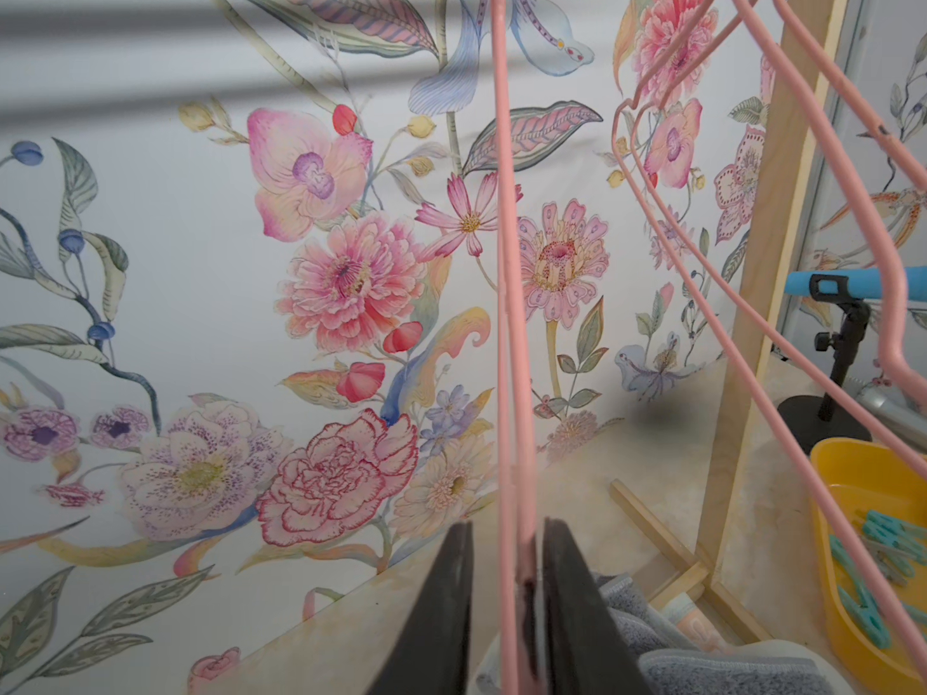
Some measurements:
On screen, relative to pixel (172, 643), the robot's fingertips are higher.
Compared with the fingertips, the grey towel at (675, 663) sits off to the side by 9.9 centimetres right.
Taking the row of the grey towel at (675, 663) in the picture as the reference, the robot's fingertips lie above it.
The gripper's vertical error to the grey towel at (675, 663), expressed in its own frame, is 20.6 centimetres down.
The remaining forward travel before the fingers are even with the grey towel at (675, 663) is 7.5 centimetres.
